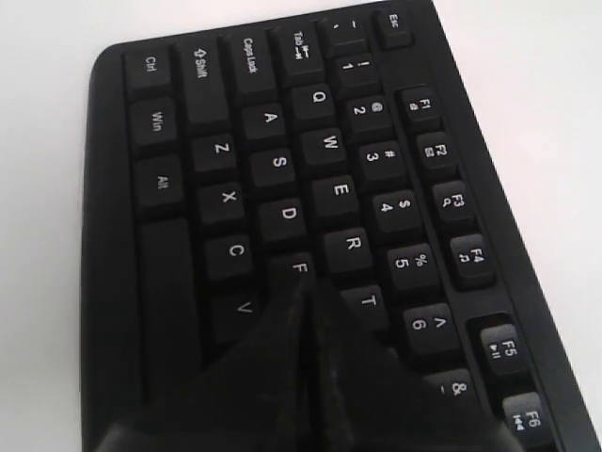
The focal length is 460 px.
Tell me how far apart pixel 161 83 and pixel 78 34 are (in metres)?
0.059

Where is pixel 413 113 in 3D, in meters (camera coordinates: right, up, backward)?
(0.041, 0.034, -0.168)

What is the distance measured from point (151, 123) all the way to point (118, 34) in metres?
0.062

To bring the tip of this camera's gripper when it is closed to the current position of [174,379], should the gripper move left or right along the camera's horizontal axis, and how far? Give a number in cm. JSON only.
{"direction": "left", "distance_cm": 3.9}

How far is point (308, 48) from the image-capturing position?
0.179 metres

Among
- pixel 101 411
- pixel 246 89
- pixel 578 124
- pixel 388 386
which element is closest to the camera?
pixel 388 386

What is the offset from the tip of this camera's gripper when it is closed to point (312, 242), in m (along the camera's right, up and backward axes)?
(0.003, 0.022, -0.033)

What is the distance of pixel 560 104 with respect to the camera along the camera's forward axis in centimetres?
19.7

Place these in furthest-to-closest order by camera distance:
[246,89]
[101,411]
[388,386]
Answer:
[246,89]
[101,411]
[388,386]

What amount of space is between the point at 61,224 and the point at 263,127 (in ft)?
0.270

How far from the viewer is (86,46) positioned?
20.0 centimetres

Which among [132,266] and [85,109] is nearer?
[132,266]

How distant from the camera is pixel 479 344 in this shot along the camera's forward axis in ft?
0.456

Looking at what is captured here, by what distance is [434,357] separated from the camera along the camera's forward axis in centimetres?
13.8

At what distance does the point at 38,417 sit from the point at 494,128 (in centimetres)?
19.5

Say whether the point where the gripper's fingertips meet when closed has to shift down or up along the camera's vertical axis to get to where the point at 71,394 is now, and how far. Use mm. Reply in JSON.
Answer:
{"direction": "down", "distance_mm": 26}

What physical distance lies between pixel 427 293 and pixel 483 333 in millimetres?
19

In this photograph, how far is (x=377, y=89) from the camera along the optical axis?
174mm

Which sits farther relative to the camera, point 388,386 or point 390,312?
point 390,312

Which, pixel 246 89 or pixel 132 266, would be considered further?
pixel 246 89

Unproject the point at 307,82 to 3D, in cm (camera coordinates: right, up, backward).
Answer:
(0.3, 4.8, -17.6)

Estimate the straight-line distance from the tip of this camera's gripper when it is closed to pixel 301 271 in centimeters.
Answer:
3.1

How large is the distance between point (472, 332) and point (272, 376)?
0.301 feet

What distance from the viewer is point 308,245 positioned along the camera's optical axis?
6.01 inches

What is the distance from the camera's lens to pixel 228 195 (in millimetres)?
157

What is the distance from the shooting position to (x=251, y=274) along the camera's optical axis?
148 millimetres

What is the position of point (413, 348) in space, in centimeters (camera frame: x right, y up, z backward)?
(3.4, -4.2, -13.8)
